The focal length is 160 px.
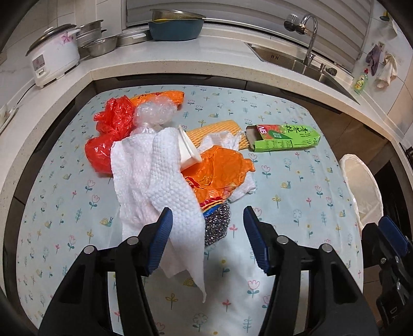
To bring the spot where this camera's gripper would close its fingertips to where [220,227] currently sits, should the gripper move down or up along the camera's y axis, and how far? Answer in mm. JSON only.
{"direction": "down", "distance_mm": 30}

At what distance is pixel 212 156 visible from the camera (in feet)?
0.637

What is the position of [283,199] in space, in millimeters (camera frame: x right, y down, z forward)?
(115, 48, 217)

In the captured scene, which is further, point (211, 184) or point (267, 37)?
point (267, 37)

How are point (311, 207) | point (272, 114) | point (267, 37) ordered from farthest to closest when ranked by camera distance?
point (267, 37), point (272, 114), point (311, 207)

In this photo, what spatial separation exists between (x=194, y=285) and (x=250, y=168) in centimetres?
14.8

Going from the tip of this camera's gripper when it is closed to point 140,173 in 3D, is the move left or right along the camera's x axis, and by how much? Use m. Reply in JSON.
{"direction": "left", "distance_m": 0.069}

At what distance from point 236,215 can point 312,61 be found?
1056 mm

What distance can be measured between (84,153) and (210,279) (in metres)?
0.303

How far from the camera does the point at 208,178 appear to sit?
0.574 ft

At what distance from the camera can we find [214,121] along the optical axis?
0.309 meters

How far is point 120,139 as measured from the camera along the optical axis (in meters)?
0.232

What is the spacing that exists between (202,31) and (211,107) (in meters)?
0.720

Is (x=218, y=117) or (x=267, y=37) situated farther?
(x=267, y=37)

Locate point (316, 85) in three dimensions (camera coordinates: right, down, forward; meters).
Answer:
(0.370, -0.275, 0.391)

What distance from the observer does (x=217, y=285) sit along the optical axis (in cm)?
14.7

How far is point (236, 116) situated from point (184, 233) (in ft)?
0.898

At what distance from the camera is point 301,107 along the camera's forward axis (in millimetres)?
405

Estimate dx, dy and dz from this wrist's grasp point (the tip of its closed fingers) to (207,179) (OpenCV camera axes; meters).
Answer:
(0.001, -0.022, 0.045)

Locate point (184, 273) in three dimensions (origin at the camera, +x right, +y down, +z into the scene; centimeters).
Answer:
(-2.6, 12.2, 15.3)

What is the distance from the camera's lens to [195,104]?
341mm

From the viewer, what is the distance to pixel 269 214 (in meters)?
0.203

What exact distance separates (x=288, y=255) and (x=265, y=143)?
22.4 cm

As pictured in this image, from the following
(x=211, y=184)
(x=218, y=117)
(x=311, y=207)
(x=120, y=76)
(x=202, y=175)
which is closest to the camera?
(x=211, y=184)

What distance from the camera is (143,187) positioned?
149mm

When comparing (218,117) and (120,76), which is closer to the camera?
(218,117)

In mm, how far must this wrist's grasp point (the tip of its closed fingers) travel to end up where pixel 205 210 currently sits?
9
